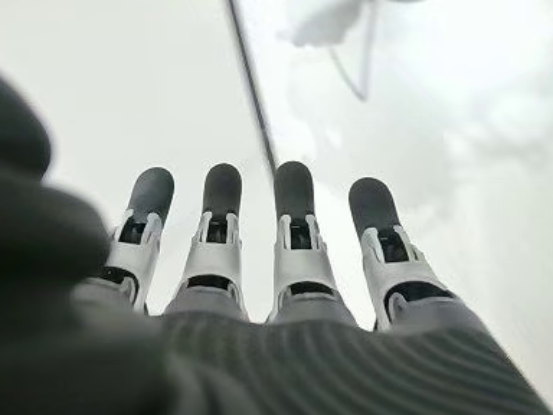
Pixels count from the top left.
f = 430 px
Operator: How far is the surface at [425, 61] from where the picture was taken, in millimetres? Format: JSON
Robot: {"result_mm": 513}
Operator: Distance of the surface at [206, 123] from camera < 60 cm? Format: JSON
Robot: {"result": true}
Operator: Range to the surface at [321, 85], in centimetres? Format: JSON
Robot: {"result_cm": 54.9}
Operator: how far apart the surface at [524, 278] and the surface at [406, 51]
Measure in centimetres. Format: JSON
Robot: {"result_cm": 32.5}
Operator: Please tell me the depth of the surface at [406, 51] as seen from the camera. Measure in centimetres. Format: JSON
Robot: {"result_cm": 51.3}
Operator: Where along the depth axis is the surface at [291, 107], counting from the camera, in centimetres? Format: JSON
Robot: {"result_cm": 56.6}
